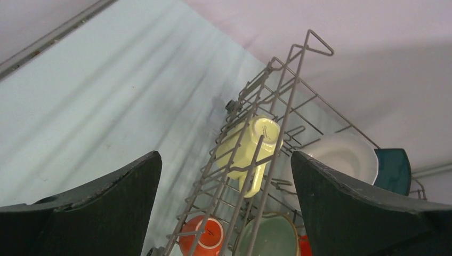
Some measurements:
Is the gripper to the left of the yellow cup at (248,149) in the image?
yes
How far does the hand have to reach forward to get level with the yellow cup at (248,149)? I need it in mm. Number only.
100
